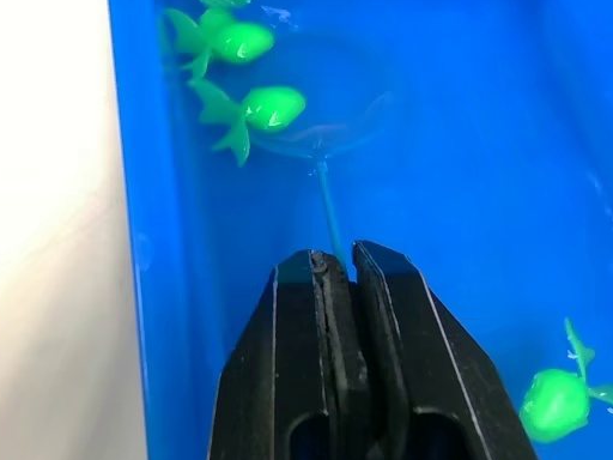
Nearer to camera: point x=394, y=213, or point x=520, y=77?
Point x=394, y=213
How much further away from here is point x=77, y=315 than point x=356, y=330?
~9.6 centimeters
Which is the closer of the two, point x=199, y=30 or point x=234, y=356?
Point x=234, y=356
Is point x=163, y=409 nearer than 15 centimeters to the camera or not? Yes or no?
Yes
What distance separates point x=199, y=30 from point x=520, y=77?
~13.6 centimeters
